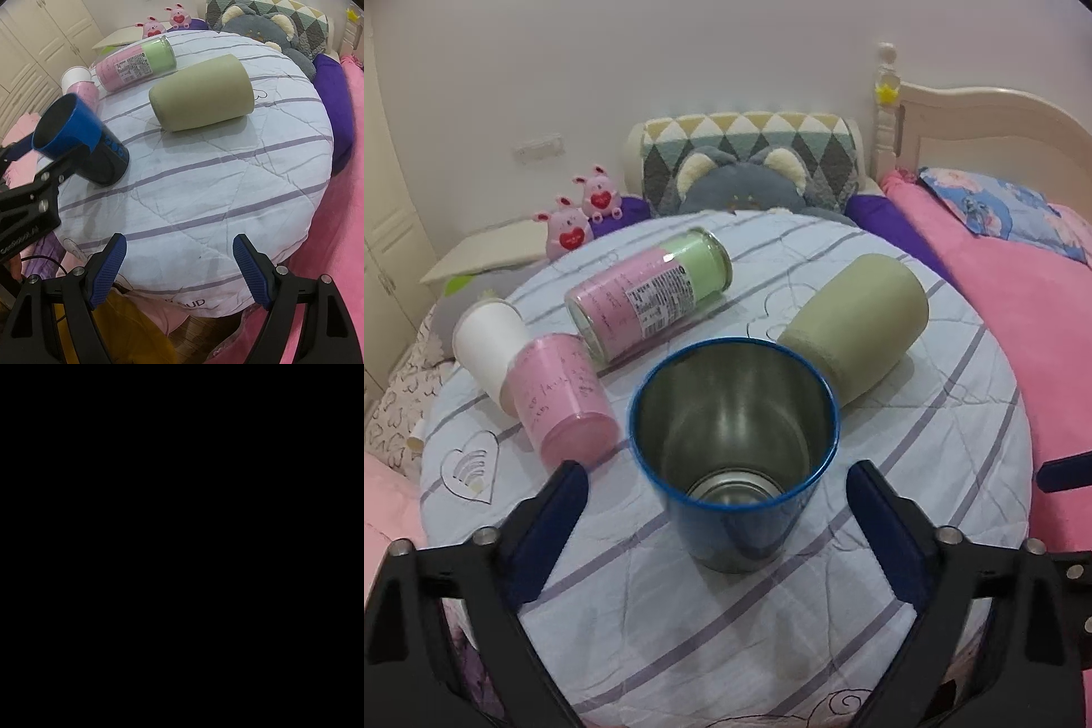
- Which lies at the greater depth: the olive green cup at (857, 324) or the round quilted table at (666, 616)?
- the olive green cup
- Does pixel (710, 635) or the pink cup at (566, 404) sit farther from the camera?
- the pink cup at (566, 404)
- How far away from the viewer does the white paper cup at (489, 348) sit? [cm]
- 21.1 centimetres
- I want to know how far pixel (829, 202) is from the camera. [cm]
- 90.9 centimetres
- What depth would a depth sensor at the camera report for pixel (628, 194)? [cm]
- 99.0 centimetres
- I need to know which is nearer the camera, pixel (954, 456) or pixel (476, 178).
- pixel (954, 456)
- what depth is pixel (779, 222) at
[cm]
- 43.1 centimetres
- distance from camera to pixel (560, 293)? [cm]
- 34.9 centimetres
